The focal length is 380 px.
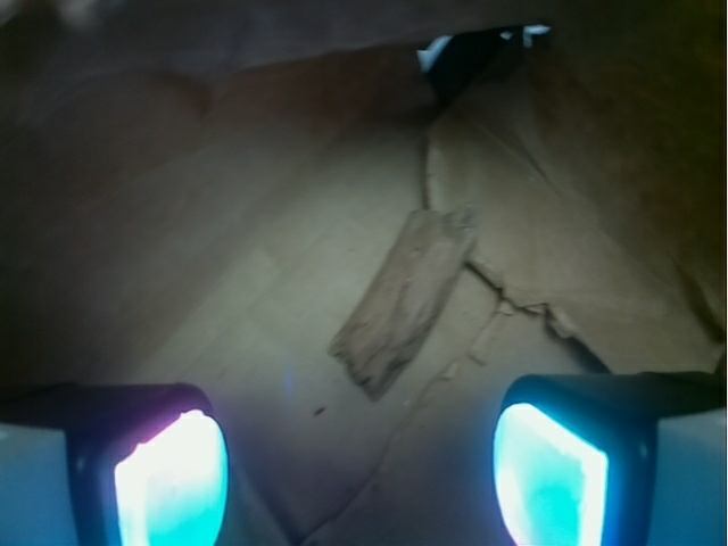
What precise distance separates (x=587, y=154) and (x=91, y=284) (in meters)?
0.178

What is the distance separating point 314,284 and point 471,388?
0.206 ft

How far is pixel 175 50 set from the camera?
0.078 meters

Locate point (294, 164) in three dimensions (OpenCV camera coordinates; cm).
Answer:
(-1.8, -3.9, 12.9)

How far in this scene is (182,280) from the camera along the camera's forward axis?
0.371 ft

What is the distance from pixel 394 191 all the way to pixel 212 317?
7.8cm

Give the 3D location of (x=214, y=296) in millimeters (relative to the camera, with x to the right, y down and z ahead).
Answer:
(-41, 6, 117)

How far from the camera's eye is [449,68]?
0.139 metres

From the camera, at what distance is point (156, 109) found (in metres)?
0.090

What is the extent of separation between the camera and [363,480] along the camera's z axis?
110 millimetres

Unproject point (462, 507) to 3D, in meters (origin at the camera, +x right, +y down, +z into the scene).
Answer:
(0.036, 0.071, 0.112)

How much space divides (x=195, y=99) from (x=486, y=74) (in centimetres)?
10.8

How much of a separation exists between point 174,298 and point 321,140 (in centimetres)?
7.3

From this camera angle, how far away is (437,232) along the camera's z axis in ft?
0.375

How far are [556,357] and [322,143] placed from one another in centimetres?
11.4

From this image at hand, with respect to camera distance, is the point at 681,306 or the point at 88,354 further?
the point at 681,306

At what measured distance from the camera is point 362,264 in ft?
0.426

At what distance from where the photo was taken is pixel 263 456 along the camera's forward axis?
0.108 meters

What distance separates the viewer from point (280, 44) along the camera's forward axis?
8.6cm

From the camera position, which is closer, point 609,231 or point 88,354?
point 88,354
